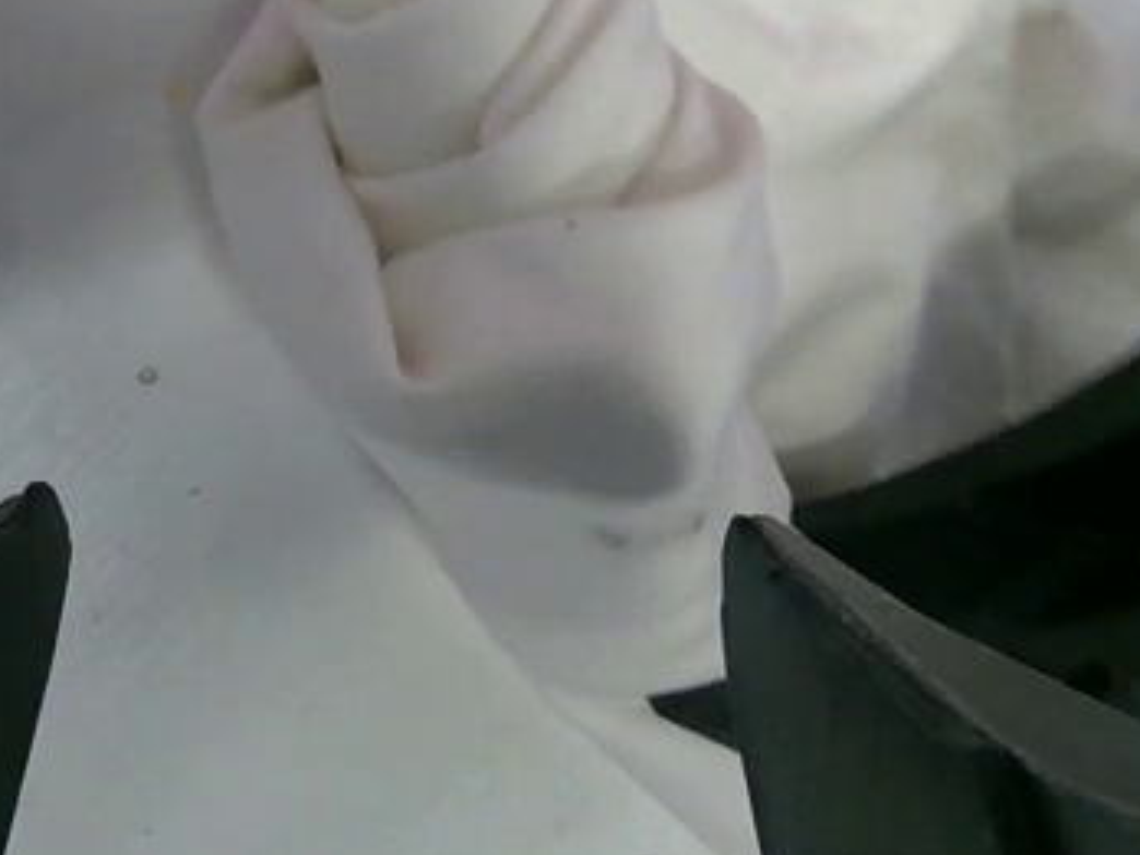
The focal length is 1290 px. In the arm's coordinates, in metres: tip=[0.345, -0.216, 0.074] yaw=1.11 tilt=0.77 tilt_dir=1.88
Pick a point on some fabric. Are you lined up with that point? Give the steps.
Fabric: pixel (663, 145)
Spot straight below the gripper: (176, 377)
Gap right in the image ~ 0.050 m
Gap up in the image ~ 0.038 m
Image right, in the arm's axes = (cos(yaw), sin(yaw)) = (cos(1.11), sin(1.11)) = (0.445, 0.896)
Image up, in the arm's axes = (-sin(yaw), cos(yaw)) = (-0.896, 0.445)
Move = gap right * image right + gap up * image up = 0.050 * (0.445, 0.896) + 0.038 * (-0.896, 0.445) = (-0.012, 0.062) m
New position = tip + move = (0.345, -0.216) + (-0.012, 0.062) = (0.333, -0.154) m
Distance to move = sqrt((-0.012)**2 + 0.062**2) = 0.063 m
Lined up (within 0.02 m)? 0.063 >= 0.02, so no
